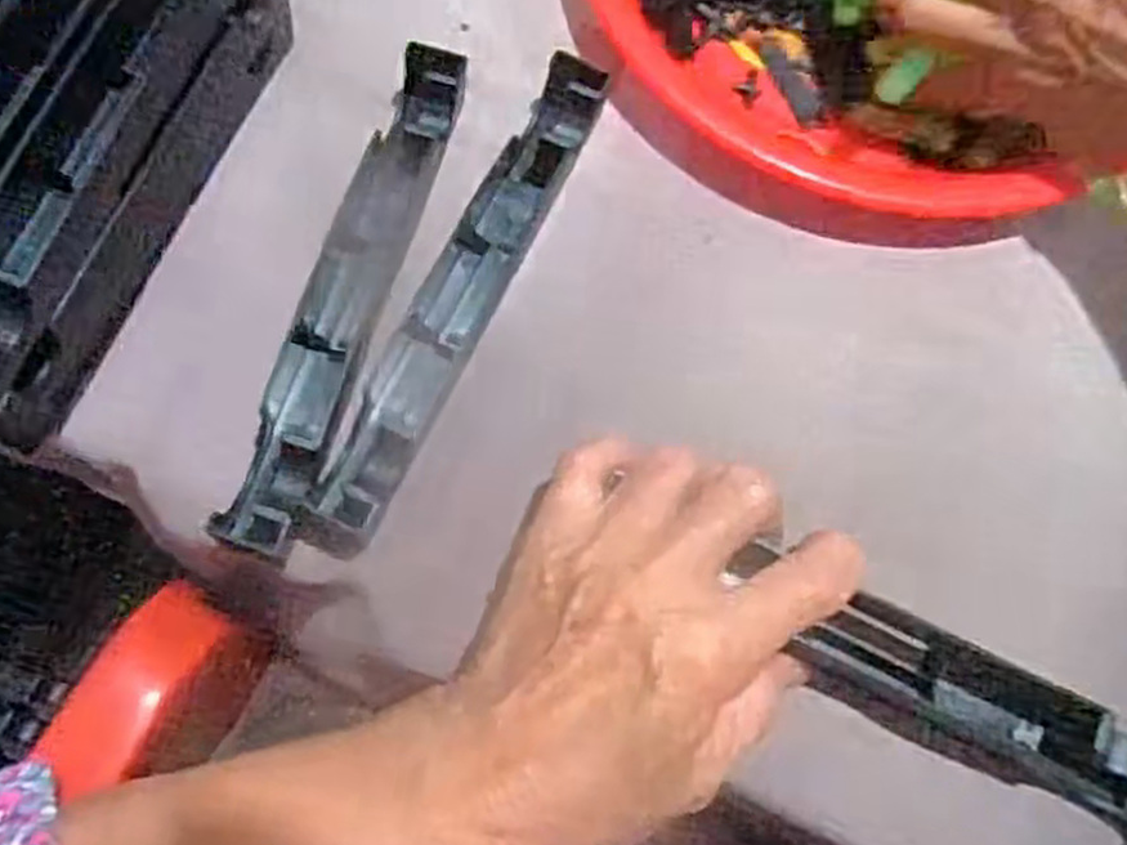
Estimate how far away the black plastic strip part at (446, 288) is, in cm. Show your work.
Edges: (588, 62), (320, 549)
Physical span ~ 20.4 cm
Span in the image = sqrt((588 - 320)**2 + (549 - 62)**2) = 556 px
Focal length ~ 1010 px
Distance = focal length * physical span / span in the image = 1010 * 20.4 / 556 = 37.1 cm
